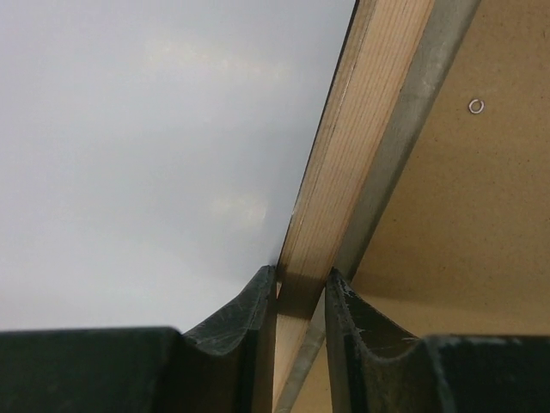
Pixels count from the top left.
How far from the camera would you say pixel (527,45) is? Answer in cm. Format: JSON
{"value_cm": 10.6}
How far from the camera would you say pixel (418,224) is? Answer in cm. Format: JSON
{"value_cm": 13.5}
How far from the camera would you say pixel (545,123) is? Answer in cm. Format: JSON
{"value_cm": 11.3}
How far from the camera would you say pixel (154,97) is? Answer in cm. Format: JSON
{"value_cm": 14.3}
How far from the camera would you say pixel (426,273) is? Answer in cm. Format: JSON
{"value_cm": 14.2}
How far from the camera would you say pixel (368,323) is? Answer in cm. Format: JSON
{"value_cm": 8.4}
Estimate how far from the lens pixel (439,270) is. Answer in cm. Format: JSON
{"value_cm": 14.0}
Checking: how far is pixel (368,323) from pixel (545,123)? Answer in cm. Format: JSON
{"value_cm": 9.0}
